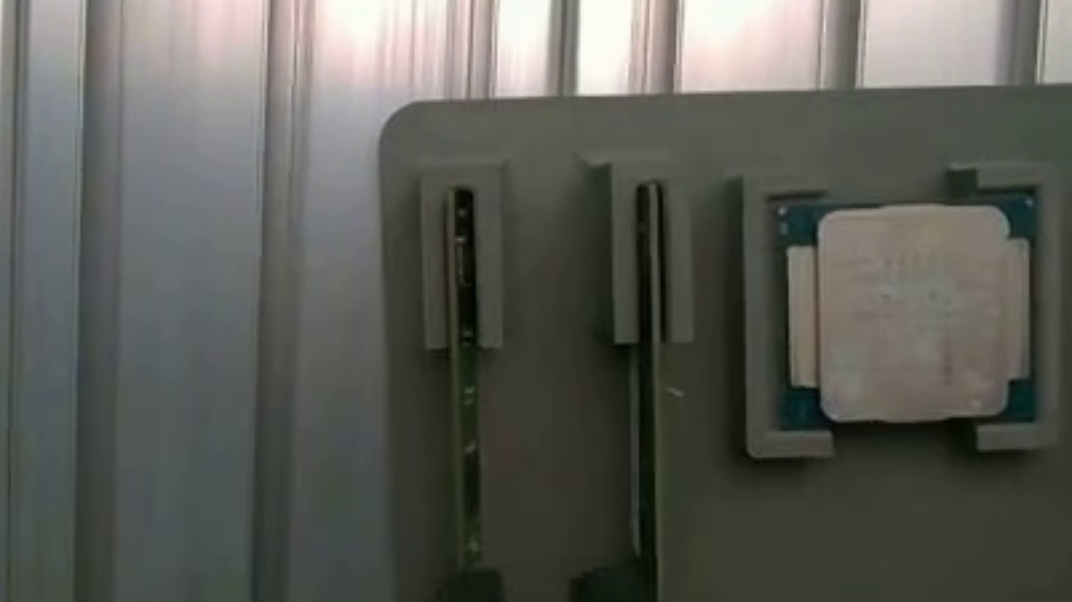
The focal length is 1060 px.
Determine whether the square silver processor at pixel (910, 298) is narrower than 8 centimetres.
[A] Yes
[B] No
[A]
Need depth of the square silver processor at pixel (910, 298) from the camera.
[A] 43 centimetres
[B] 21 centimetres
[B]
